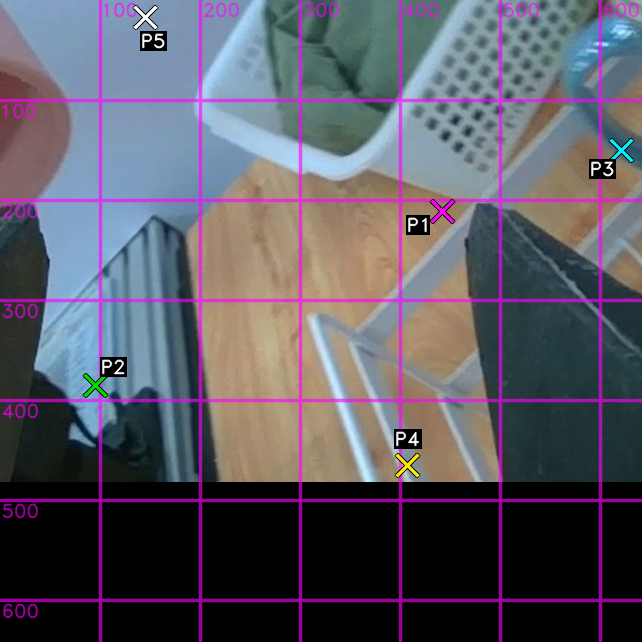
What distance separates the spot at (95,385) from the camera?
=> 85.1 cm
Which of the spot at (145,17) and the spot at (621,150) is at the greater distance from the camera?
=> the spot at (145,17)
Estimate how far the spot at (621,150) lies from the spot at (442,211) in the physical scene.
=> 22.8 cm
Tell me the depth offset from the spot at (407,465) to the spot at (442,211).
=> 23.9 cm
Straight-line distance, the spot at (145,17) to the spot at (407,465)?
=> 53.7 cm
